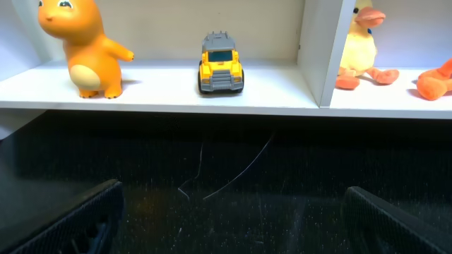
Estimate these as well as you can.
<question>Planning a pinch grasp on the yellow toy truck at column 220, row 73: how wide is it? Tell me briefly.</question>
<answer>Approximately 0.053 m.</answer>
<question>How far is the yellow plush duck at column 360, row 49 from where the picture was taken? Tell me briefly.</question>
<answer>0.323 m.</answer>
